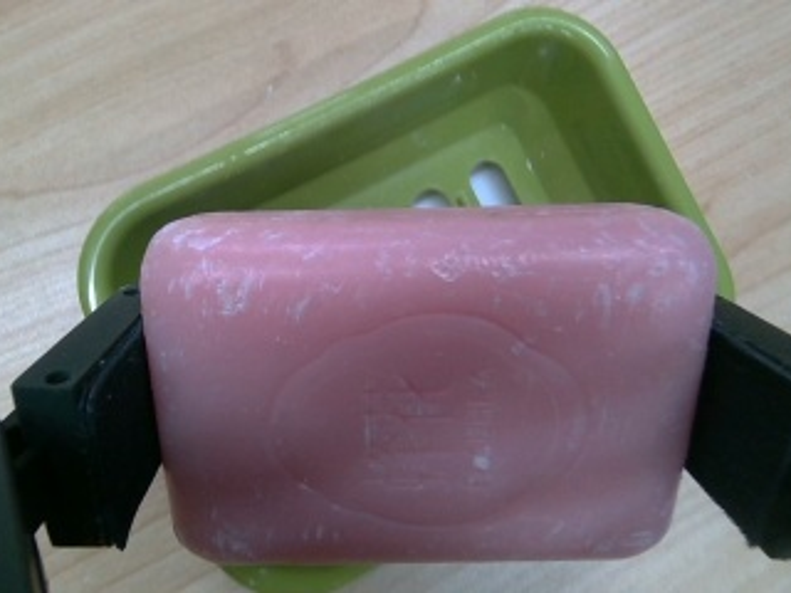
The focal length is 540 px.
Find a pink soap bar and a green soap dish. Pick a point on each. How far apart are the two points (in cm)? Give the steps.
Pink soap bar: at (428, 364), depth: about 7.1 cm
Green soap dish: at (507, 114), depth: about 13.2 cm
Gap across the image: about 6.1 cm
Depth gap = 13.2 - 7.1 = 6.1 cm
Distance = sqrt(gap across the image^2 + depth gap^2) = sqrt(6.1^2 + 6.1^2) = 8.6 cm
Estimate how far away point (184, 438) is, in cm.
7.8
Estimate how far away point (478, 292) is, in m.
0.07
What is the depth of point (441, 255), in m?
0.07
